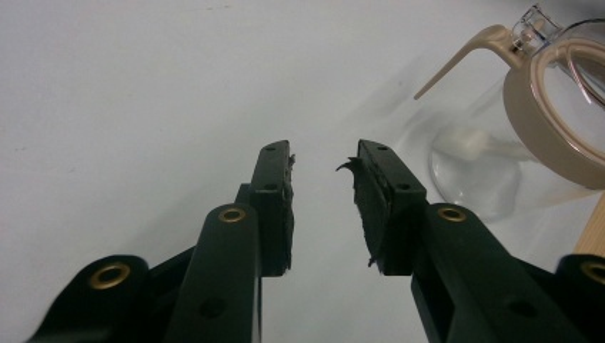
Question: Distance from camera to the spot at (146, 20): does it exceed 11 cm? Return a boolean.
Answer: True

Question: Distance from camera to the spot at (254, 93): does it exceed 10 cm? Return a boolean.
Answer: True

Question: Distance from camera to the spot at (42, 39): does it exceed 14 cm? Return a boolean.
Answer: True

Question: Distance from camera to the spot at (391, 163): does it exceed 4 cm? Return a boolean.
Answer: True

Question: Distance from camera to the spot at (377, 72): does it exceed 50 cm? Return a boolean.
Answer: False

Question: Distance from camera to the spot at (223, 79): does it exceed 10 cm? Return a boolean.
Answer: True

